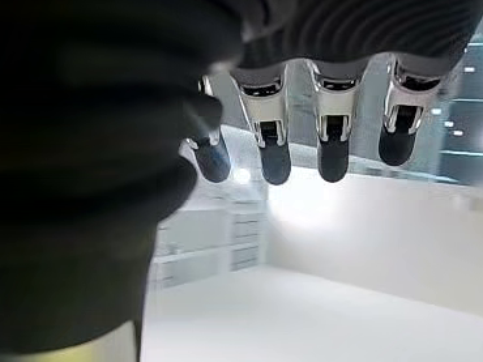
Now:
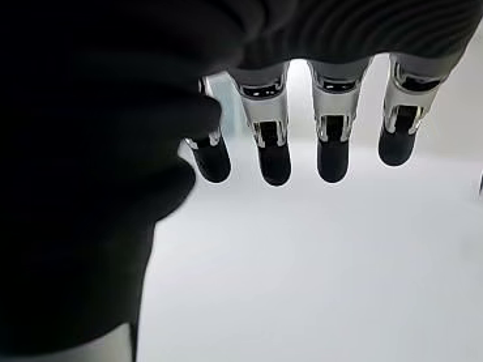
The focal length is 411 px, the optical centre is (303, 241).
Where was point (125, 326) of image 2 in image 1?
on the gripper
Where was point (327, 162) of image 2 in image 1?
on the gripper
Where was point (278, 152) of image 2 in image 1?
on the gripper
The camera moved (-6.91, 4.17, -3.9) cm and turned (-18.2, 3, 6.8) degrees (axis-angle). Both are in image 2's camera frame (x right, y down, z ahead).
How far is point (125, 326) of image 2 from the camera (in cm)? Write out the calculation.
Match in image 1: it moves with the camera, so can't triangulate
Depth by eye ≈ 6.6 cm
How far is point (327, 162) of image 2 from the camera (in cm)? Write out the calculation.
Match in image 1: it moves with the camera, so can't triangulate
Depth by eye ≈ 16.8 cm
